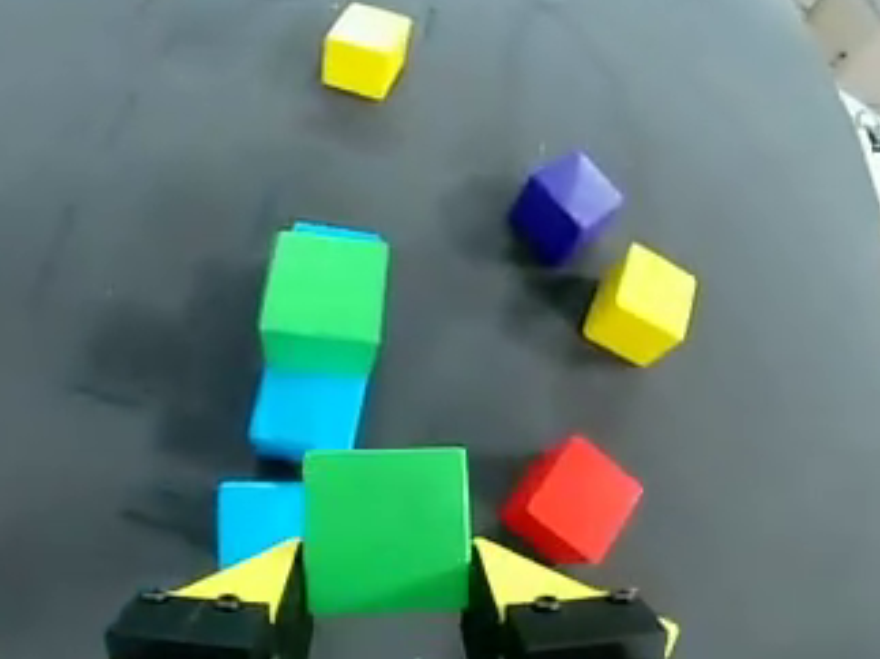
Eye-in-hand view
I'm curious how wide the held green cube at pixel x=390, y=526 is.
30 millimeters.

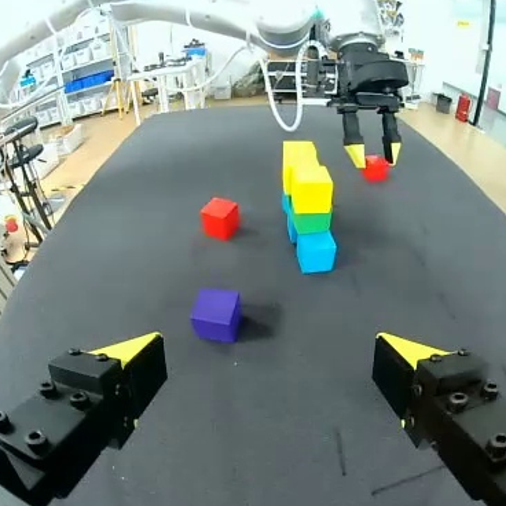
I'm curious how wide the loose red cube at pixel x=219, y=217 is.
41 millimeters.

